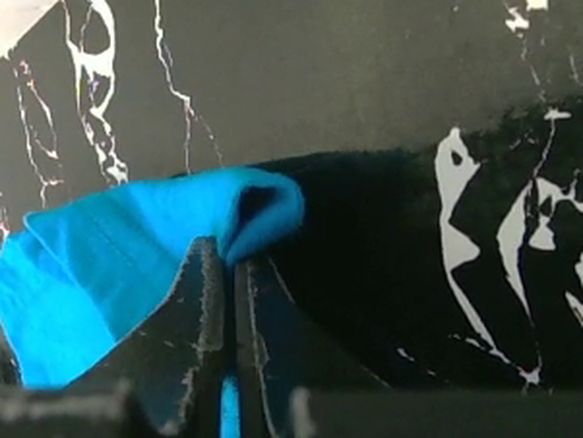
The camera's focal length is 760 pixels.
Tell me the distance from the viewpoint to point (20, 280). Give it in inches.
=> 9.3 inches.
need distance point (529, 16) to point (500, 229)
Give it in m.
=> 0.031 meters.
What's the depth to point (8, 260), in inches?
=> 9.4 inches.
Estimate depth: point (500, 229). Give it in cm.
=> 11.6 centimeters.
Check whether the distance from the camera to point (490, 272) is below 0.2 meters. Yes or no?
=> Yes.
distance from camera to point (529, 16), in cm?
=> 10.5 centimeters.
